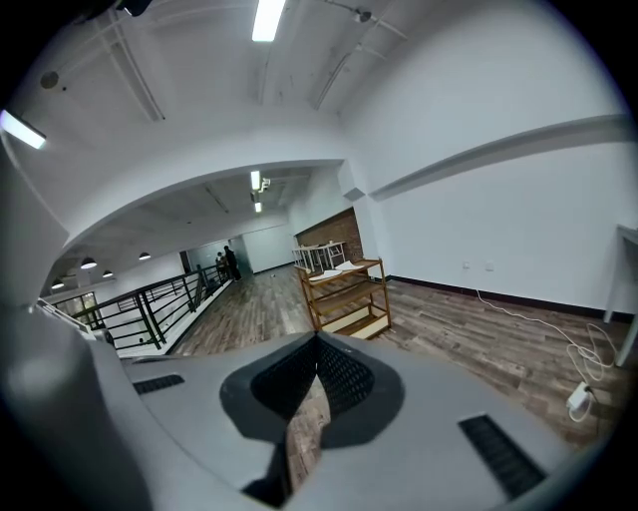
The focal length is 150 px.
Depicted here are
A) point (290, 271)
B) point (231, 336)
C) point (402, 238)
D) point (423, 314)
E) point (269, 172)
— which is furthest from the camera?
point (290, 271)

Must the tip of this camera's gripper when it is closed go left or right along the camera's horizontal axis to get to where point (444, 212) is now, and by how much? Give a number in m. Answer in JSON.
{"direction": "right", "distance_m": 1.435}

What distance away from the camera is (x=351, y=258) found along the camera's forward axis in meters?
3.524

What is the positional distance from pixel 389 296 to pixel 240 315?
2501 mm

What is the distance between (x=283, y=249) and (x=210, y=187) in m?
3.545

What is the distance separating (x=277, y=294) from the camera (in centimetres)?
322.6

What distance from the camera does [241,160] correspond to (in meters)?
1.647

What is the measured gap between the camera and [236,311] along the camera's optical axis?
2.707 m

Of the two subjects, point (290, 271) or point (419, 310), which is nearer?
point (419, 310)

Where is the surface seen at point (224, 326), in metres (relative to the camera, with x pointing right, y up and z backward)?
(-1.517, -1.106, -2.135)

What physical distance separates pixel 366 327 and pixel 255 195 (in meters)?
4.694

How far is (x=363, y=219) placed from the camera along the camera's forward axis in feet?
8.061

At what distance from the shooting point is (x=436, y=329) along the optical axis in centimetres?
106.3

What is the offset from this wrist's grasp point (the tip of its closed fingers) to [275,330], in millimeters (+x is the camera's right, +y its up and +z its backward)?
(-524, -858, -1682)

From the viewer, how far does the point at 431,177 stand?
4.467ft

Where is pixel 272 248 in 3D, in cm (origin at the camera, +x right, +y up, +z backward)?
(-184.0, 47.1, -606.7)

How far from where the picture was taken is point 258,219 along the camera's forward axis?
5.830 metres

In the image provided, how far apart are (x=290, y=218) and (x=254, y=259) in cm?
230.1

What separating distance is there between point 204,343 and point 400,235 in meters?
3.242

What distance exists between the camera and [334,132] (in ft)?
6.817

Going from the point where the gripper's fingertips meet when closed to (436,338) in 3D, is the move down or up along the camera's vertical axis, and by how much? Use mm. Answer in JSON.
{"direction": "down", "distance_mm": 603}

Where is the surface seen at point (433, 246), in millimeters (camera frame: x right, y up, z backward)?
(1449, 168, -1615)

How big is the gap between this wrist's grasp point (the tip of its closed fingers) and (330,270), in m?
1.117

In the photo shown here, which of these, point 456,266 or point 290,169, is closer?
point 456,266

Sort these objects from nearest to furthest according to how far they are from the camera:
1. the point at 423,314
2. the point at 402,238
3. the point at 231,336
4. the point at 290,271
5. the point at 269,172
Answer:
1. the point at 423,314
2. the point at 231,336
3. the point at 402,238
4. the point at 269,172
5. the point at 290,271

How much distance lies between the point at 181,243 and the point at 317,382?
6.657 metres

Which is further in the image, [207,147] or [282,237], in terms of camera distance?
[282,237]
